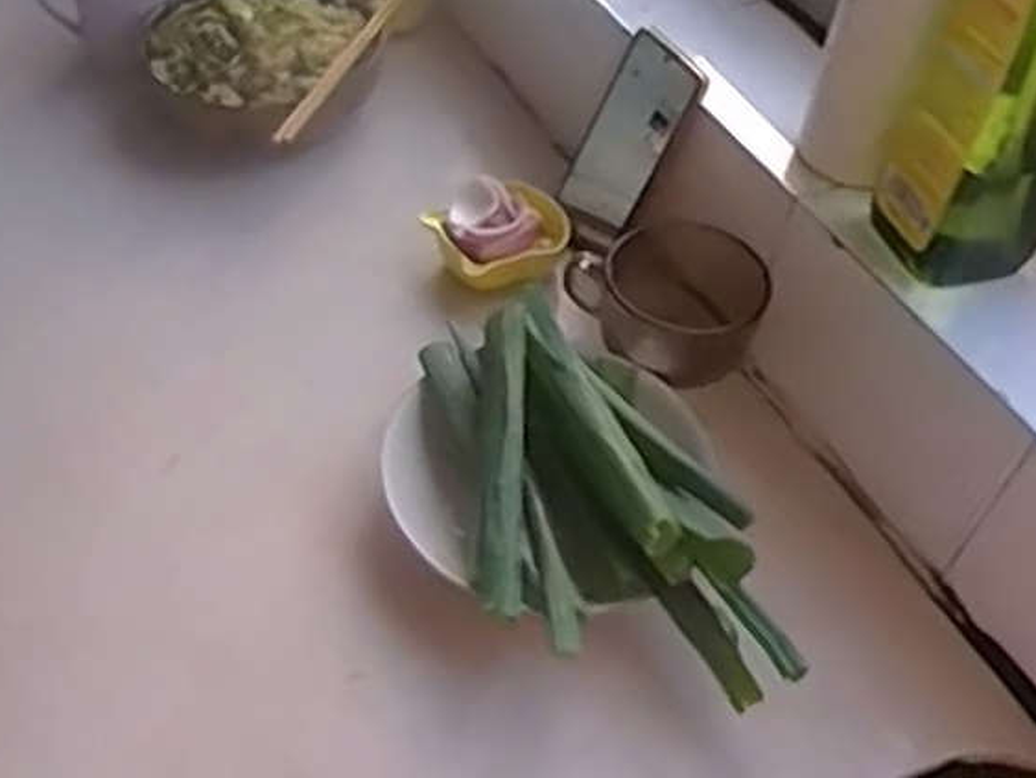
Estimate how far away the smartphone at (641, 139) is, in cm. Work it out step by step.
Opposite edges: (678, 50), (580, 245)
True size across the line of sight ≈ 15.5 cm
Size in pixels = √((678 − 580)² + (245 − 50)²) = 218 px
Focal length ≈ 1150 px
Depth = focal length × true size / size in pixels = 1150 × 15.5 / 218 = 81.8 cm
